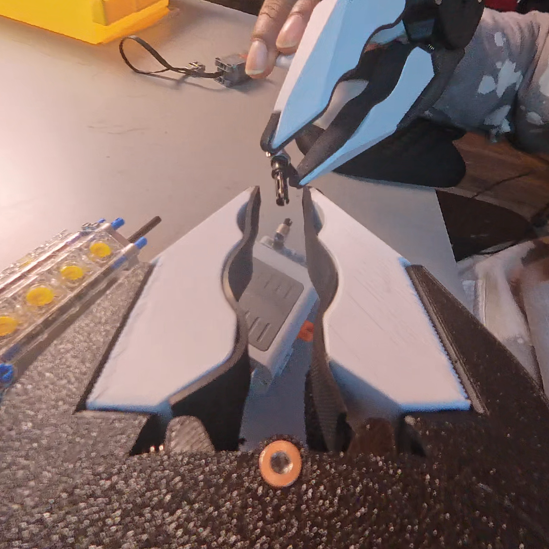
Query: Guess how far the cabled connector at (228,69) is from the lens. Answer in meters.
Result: 0.38 m
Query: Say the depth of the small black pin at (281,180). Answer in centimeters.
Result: 14 cm
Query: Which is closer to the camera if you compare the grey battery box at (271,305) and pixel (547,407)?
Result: Pixel (547,407)
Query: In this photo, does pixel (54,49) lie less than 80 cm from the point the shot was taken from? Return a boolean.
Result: True
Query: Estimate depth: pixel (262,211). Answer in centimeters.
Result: 28 cm
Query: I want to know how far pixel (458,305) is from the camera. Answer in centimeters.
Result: 8 cm
